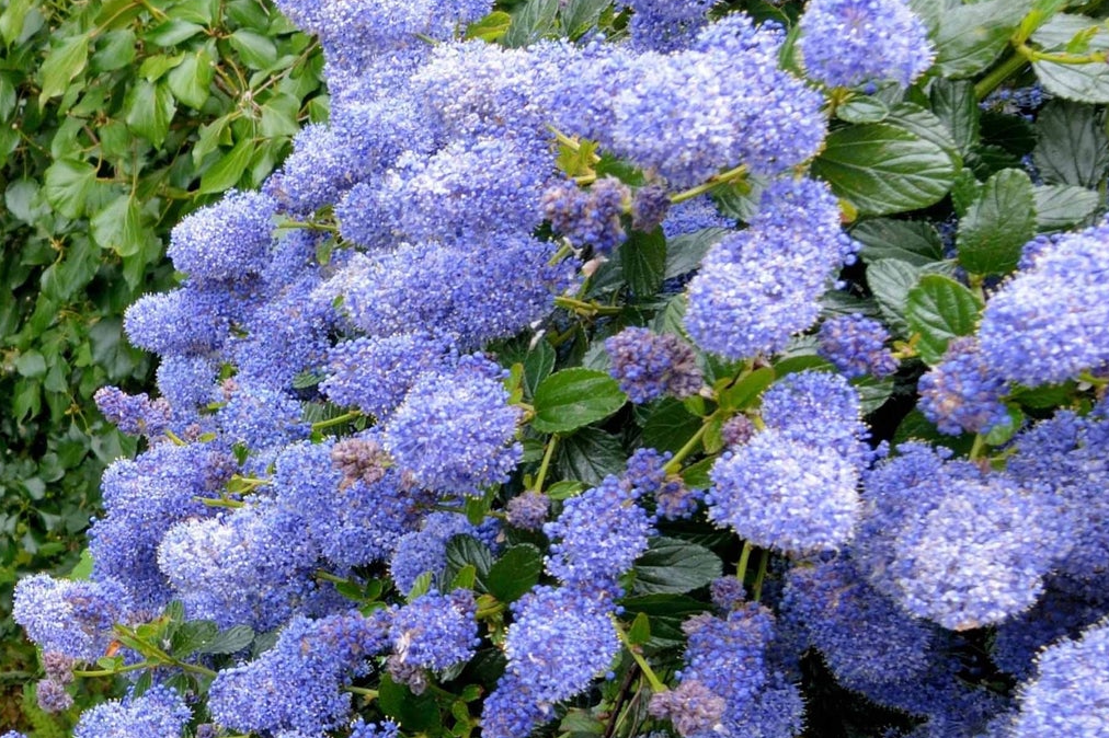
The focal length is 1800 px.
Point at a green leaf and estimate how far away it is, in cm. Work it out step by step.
Pixel: (889, 163)
Edges: (814, 165), (958, 163)
Size in pixels = √((958 - 814)² + (165 - 163)²) = 144 px
Physical size ≈ 8.3 cm
Distance from the camera = focal length × physical size / size in pixels = 1800 × 8.3 / 144 = 103.8 cm
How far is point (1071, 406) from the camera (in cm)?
101.4
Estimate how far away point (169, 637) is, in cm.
129.4
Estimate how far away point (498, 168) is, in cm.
105.8
